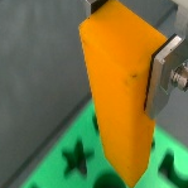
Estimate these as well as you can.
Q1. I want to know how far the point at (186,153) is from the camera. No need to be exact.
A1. The point at (186,153) sits about 31 cm away.

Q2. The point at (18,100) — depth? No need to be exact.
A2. The depth is 38 cm.

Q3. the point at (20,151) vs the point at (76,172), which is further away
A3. It would be the point at (20,151).

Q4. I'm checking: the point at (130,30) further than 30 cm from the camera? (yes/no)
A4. no

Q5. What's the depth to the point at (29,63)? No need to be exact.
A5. It's 40 cm away.

